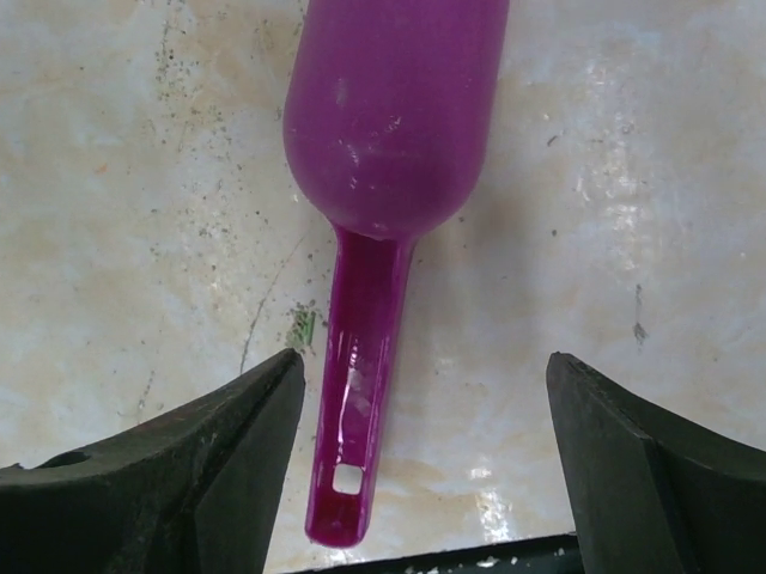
### sideways move needed to align with the magenta scoop?
It's 0.3 inches to the left.

### how much further does the gripper need to advance to be level with the magenta scoop
Close to 1.3 inches.

